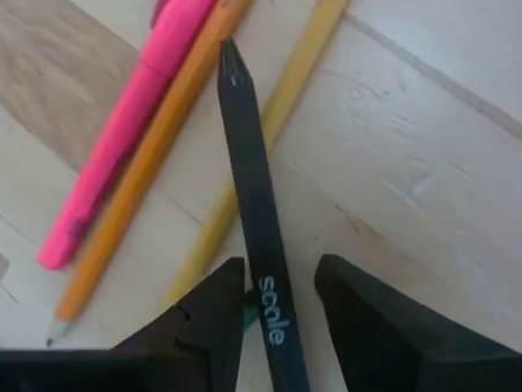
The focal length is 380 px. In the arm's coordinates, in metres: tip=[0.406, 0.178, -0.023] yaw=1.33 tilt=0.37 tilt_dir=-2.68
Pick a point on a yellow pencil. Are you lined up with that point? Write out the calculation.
Yellow pencil: pixel (321, 22)
Going straight down, the gripper lands at: (285, 271)
Gap right in the image ≈ 0.010 m
Gap up in the image ≈ 0.064 m
Image right, in the arm's axes = (cos(yaw), sin(yaw)) = (cos(1.33), sin(1.33)) = (0.238, 0.971)
Image up, in the arm's axes = (-sin(yaw), cos(yaw)) = (-0.971, 0.238)
Move = gap right × image right + gap up × image up = 0.010 × (0.238, 0.971) + 0.064 × (-0.971, 0.238) = (-0.060, 0.025) m
Target = tip + move = (0.406, 0.178) + (-0.060, 0.025) = (0.346, 0.203) m
Length of the move = √((-0.060)² + 0.025²) = 0.065 m
Lined up (within 0.02 m)? 0.065 ≥ 0.02, so no
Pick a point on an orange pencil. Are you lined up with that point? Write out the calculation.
Orange pencil: pixel (123, 203)
Going straight down, the gripper lands at: (285, 271)
Gap right in the image ≈ -0.041 m
Gap up in the image ≈ 0.020 m
Image right, in the arm's axes = (cos(yaw), sin(yaw)) = (cos(1.33), sin(1.33)) = (0.238, 0.971)
Image up, in the arm's axes = (-sin(yaw), cos(yaw)) = (-0.971, 0.238)
Move = gap right × image right + gap up × image up = -0.041 × (0.238, 0.971) + 0.020 × (-0.971, 0.238) = (-0.029, -0.035) m
Target = tip + move = (0.406, 0.178) + (-0.029, -0.035) = (0.377, 0.143) m
Length of the move = √((-0.029)² + (-0.035)²) = 0.045 m
Lined up (within 0.02 m)? 0.045 ≥ 0.02, so no
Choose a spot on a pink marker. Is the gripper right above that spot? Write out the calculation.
Pink marker: pixel (164, 50)
Going straight down, the gripper lands at: (285, 271)
Gap right in the image ≈ -0.029 m
Gap up in the image ≈ 0.059 m
Image right, in the arm's axes = (cos(yaw), sin(yaw)) = (cos(1.33), sin(1.33)) = (0.238, 0.971)
Image up, in the arm's axes = (-sin(yaw), cos(yaw)) = (-0.971, 0.238)
Move = gap right × image right + gap up × image up = -0.029 × (0.238, 0.971) + 0.059 × (-0.971, 0.238) = (-0.064, -0.014) m
Target = tip + move = (0.406, 0.178) + (-0.064, -0.014) = (0.342, 0.164) m
Length of the move = √((-0.064)² + (-0.014)²) = 0.066 m
Lined up (within 0.02 m)? 0.066 ≥ 0.02, so no
